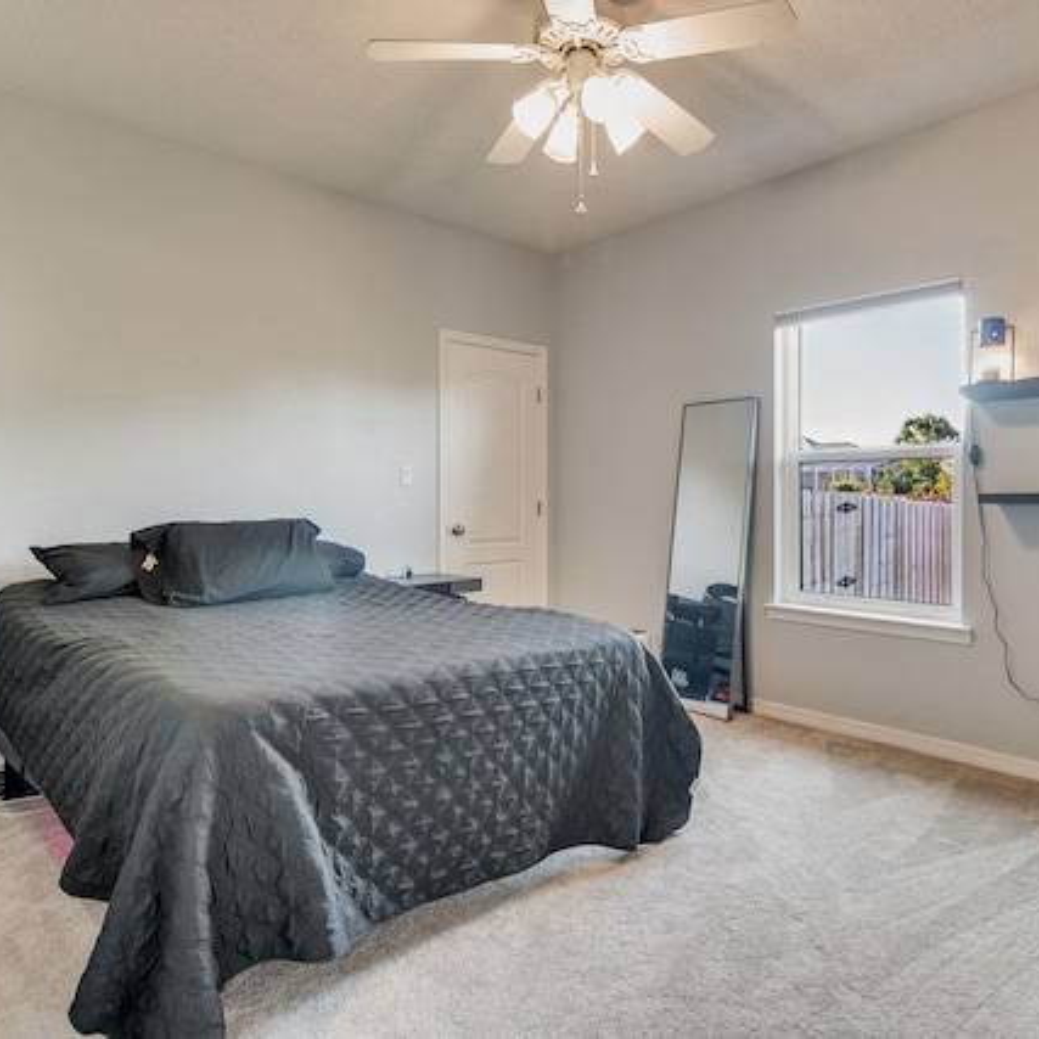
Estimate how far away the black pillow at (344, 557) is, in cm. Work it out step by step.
Endpoints: (322, 554), (364, 554)
Real size ≈ 19.3 cm
Size in the image = 364 - 322 = 42 px
Focal length ≈ 780 px
Distance = focal length * real size / size in the image = 780 * 19.3 / 42 = 358.4 cm
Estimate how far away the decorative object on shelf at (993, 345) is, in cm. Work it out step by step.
Endpoints: (993, 316), (993, 380)
Real size ≈ 25.2 cm
Size in the image = 380 - 316 = 64 px
Distance = focal length * real size / size in the image = 780 * 25.2 / 64 = 307.1 cm
